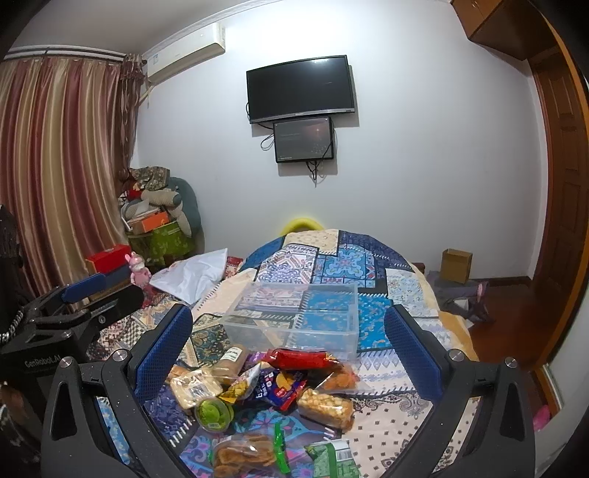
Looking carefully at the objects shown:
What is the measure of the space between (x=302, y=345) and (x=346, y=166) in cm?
131.3

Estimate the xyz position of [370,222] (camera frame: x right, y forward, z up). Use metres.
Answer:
(0.575, 1.505, 0.150)

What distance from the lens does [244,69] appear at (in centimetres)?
136.2

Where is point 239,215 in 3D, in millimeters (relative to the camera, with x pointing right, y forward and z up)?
(-381, 1765, 225)

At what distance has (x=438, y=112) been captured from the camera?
3.600ft

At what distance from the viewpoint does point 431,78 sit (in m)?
1.014

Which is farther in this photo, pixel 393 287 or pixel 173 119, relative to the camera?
pixel 173 119

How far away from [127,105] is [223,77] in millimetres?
1048

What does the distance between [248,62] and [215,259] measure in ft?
4.913

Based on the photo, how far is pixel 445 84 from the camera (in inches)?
39.24

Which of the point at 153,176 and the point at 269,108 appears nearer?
the point at 269,108

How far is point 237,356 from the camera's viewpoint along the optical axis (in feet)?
1.128

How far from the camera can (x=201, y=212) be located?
73.03 inches

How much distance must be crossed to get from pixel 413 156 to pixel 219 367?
154.8cm

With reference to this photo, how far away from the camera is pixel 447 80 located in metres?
0.977

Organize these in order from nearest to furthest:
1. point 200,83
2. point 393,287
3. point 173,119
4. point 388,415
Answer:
1. point 388,415
2. point 393,287
3. point 200,83
4. point 173,119

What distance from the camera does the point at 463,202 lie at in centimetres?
124.3
